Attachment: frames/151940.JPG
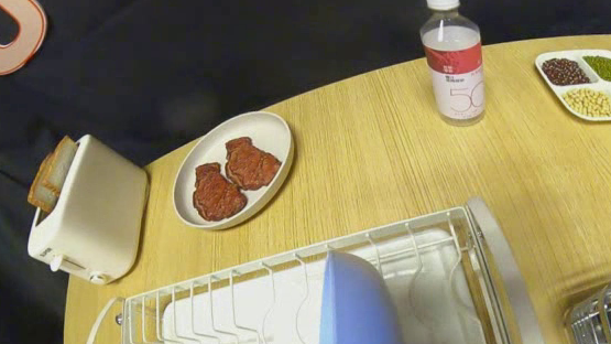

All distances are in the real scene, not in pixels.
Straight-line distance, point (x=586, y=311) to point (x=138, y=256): 546 millimetres.
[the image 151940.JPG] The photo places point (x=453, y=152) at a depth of 360 millimetres.
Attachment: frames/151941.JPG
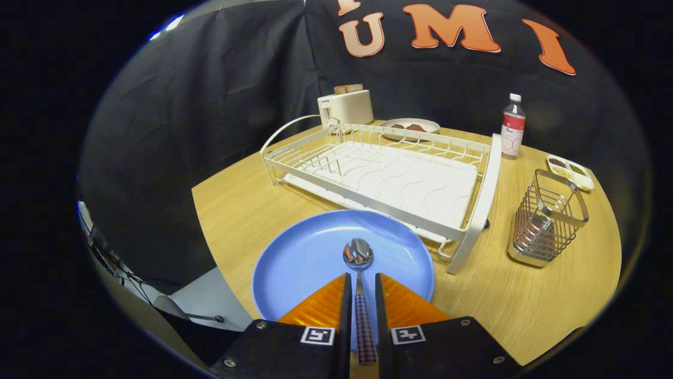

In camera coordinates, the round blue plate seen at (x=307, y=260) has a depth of 215 millimetres.
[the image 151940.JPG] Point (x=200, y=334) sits 341 millimetres from the camera.
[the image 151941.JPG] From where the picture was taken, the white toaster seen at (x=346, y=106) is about 559 millimetres away.
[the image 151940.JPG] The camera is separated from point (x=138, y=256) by 485 millimetres.
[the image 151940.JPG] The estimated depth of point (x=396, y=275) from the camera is 297 millimetres.
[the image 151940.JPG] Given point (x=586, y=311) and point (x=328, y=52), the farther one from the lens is point (x=328, y=52).
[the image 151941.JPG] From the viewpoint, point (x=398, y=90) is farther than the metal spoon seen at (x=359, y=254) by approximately 500 millimetres.
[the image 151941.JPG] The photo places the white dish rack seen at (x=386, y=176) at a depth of 347 millimetres.
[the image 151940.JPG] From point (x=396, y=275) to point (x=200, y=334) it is 223 millimetres.
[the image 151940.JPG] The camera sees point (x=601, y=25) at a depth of 420 millimetres.
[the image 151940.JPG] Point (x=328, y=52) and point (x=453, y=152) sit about 300 millimetres from each other.
